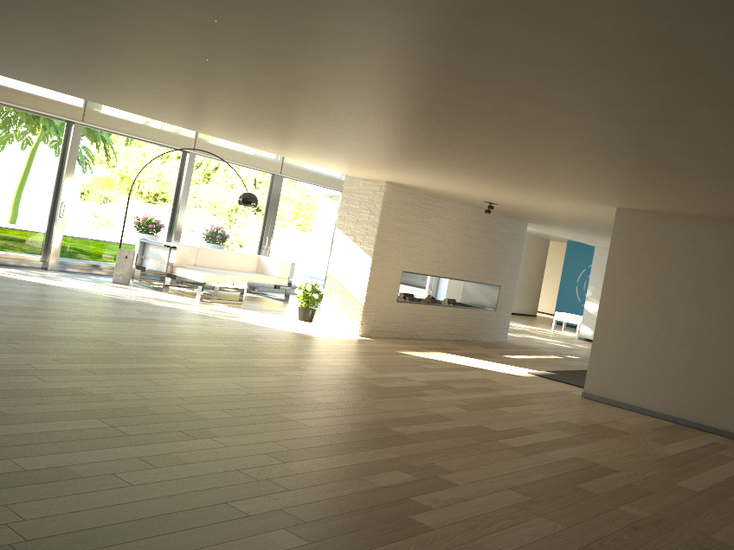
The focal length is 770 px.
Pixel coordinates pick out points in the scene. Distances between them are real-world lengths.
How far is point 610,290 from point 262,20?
215 inches

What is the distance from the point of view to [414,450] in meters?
4.46

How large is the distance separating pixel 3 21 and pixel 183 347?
314 centimetres

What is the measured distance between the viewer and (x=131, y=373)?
5209 mm

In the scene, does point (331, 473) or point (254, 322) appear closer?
point (331, 473)

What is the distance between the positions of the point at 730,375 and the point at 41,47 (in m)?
6.13

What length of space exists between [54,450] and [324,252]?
11.4 meters

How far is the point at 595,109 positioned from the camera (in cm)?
360

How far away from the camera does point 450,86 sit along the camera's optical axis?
12.2 feet

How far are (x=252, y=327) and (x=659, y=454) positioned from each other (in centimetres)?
463

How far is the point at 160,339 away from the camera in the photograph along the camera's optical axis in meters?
6.75

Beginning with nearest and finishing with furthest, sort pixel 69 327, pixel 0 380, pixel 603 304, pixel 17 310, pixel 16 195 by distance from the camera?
1. pixel 0 380
2. pixel 69 327
3. pixel 17 310
4. pixel 603 304
5. pixel 16 195

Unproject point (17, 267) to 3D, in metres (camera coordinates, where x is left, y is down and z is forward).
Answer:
(4.62, -0.10, 10.35)

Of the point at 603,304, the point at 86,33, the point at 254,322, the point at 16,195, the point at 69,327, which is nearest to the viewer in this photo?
the point at 86,33

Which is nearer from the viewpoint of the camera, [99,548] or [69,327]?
[99,548]

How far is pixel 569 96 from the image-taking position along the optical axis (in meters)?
3.45

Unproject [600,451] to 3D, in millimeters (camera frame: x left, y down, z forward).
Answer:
(-1617, 1226, 5305)

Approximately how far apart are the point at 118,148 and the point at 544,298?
1618cm

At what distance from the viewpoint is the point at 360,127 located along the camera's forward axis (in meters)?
5.53

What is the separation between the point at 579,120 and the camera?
3.92 m

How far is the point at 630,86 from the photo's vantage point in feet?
10.1

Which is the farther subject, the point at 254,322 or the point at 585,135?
the point at 254,322

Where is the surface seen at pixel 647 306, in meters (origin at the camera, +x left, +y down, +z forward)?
(-2.73, 0.31, 7.37)
